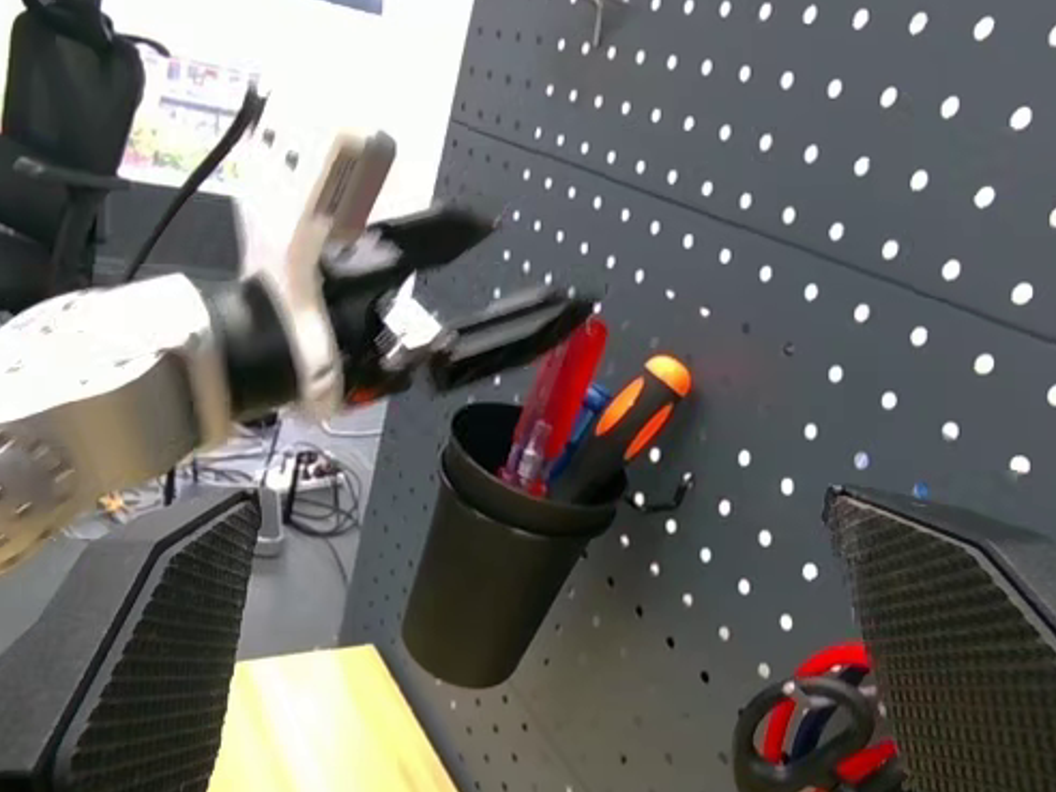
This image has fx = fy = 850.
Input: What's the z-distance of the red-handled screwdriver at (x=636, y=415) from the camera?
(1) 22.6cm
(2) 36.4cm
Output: 2
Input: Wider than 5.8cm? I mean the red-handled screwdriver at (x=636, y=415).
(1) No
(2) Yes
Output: 1
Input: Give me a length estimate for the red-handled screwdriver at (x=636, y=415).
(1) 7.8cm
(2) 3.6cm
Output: 1
